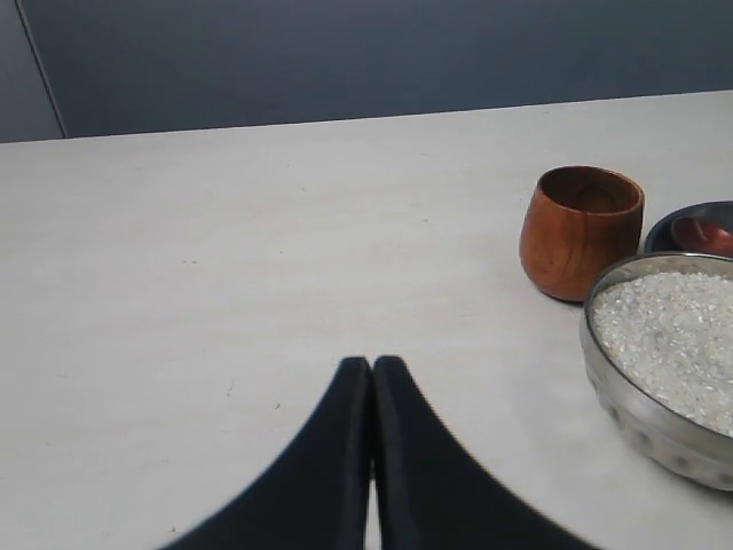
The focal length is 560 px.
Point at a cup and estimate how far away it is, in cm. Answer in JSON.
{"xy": [584, 218], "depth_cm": 34.8}
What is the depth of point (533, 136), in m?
0.62
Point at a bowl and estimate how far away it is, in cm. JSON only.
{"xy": [693, 452], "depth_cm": 24.2}
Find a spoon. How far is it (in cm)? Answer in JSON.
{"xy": [695, 234], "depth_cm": 43.4}
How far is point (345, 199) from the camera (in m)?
0.52
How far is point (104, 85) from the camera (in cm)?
90.3
